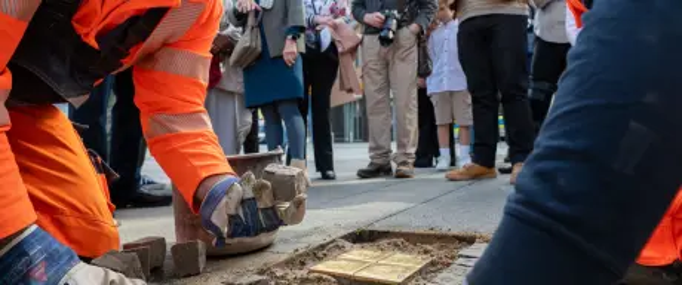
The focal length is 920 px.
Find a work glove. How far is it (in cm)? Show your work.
Location: (246, 210)
Opposite edges: (199, 211), (304, 205)
Apparent size = sqrt((304 - 199)**2 + (211 - 205)**2) = 105 px
Actual size ~ 24.8 cm
Distance from the camera = focal length * actual size / apparent size = 920 * 24.8 / 105 = 217.3 cm
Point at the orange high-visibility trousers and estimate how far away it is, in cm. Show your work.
Location: (61, 180)
Opposite edges: (22, 107), (100, 254)
Apparent size = sqrt((100 - 22)**2 + (254 - 107)**2) = 166 px
Actual size ~ 40.3 cm
Distance from the camera = focal length * actual size / apparent size = 920 * 40.3 / 166 = 223.3 cm
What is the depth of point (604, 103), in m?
1.480
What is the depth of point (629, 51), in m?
1.478
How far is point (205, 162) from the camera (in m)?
2.195
